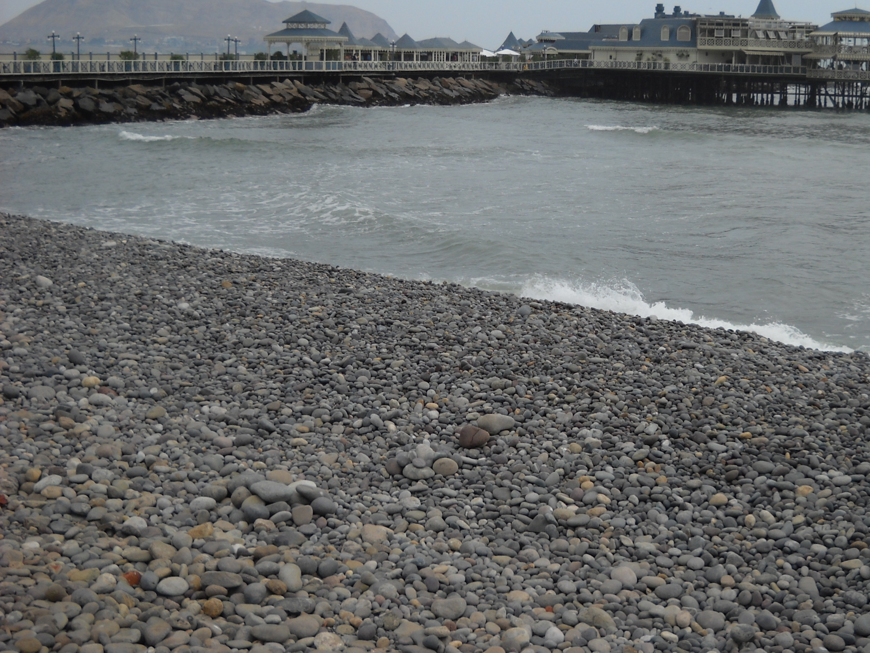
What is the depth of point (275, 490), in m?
5.21
